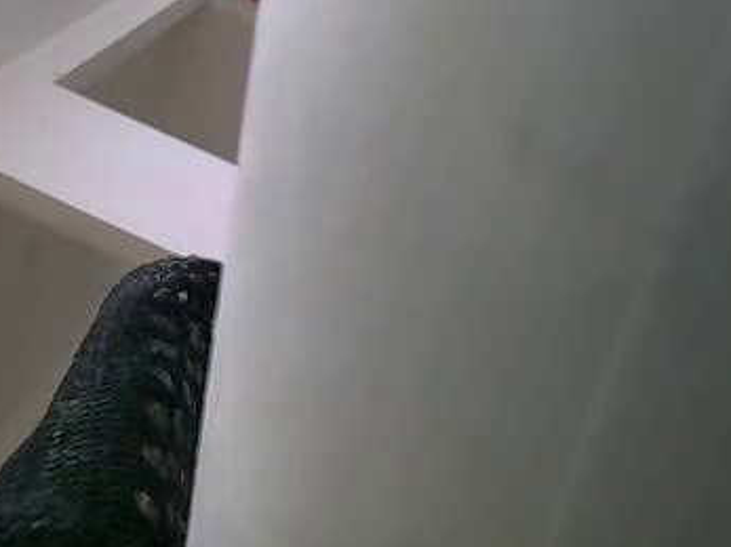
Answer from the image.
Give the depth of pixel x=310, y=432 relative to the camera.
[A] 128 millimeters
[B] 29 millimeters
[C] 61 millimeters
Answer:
[C] 61 millimeters
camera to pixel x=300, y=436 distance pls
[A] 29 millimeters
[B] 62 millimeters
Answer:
[B] 62 millimeters
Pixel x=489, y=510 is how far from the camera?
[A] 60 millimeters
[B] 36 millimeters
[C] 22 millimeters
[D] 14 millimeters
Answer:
[A] 60 millimeters
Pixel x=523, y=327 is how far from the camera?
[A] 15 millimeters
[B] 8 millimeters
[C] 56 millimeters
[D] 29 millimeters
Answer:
[C] 56 millimeters
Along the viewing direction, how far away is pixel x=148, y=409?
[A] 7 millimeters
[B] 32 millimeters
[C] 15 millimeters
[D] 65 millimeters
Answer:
[D] 65 millimeters
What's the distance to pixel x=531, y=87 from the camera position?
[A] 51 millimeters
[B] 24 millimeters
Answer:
[A] 51 millimeters
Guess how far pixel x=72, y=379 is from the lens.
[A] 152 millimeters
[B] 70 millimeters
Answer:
[B] 70 millimeters
